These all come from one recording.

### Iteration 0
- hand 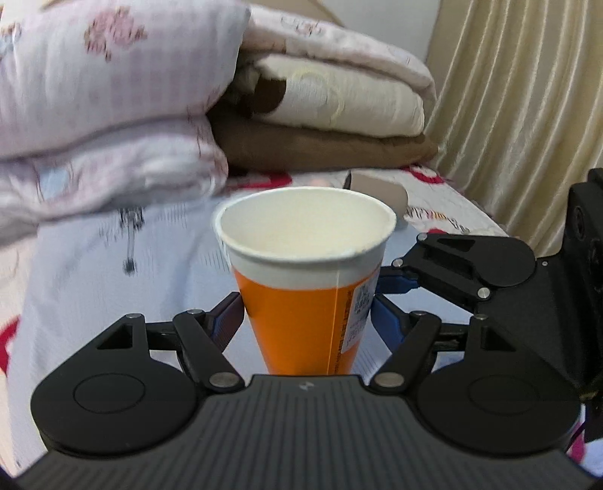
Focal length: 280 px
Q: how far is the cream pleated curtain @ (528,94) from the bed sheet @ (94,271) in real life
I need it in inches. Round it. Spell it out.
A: Fifty-two inches

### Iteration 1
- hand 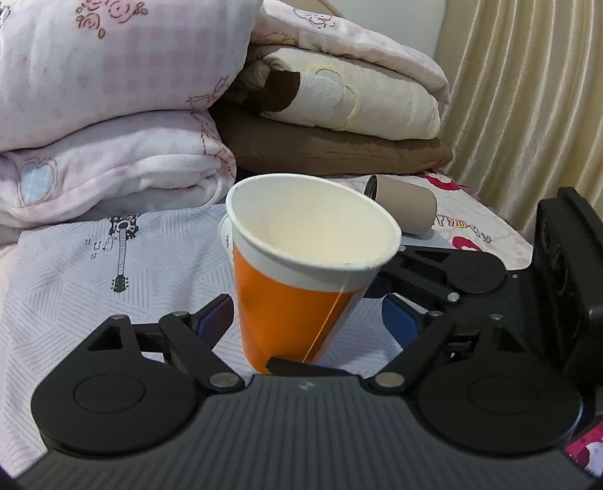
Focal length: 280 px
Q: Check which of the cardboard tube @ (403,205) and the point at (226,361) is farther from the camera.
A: The cardboard tube @ (403,205)
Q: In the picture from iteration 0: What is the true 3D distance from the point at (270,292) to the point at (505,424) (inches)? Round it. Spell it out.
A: Four inches
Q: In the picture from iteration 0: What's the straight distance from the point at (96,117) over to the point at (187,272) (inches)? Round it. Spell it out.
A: Nine inches
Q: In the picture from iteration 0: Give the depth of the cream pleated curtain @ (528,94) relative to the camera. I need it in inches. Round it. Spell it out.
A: Twenty-eight inches
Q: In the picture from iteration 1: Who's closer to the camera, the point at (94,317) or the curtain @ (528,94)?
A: The point at (94,317)
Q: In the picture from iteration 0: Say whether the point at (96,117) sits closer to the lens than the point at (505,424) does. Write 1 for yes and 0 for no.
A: 0
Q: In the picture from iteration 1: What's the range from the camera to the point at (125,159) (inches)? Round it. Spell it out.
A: Eleven inches
